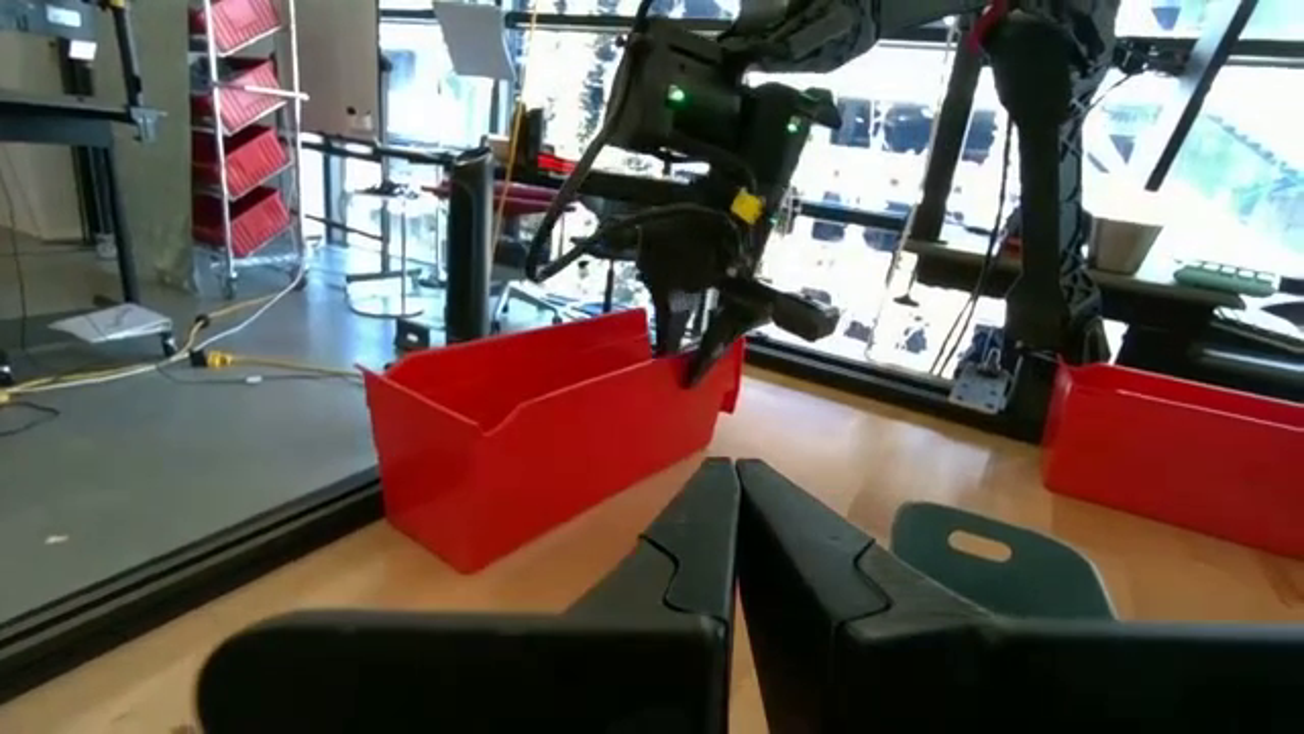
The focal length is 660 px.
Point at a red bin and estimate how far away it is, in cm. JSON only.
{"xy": [526, 418], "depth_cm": 38.0}
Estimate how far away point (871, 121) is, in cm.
298.9
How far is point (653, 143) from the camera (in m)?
0.398
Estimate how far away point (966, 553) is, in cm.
41.0
